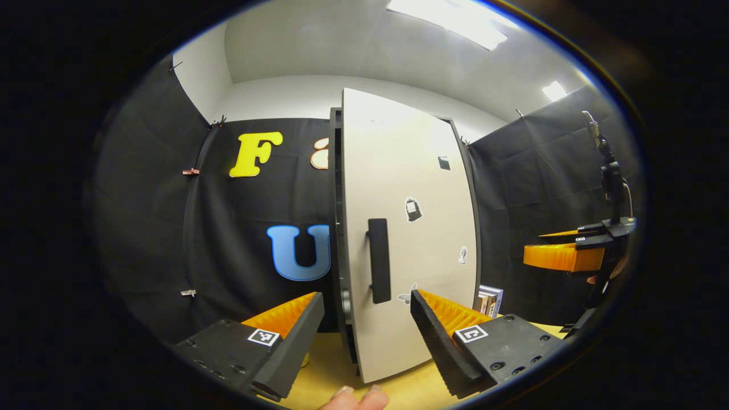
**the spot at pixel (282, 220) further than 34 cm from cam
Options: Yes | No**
Yes

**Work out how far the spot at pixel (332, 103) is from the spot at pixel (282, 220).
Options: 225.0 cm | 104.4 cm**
104.4 cm

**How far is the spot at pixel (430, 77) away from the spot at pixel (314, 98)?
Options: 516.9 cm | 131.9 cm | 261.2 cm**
131.9 cm

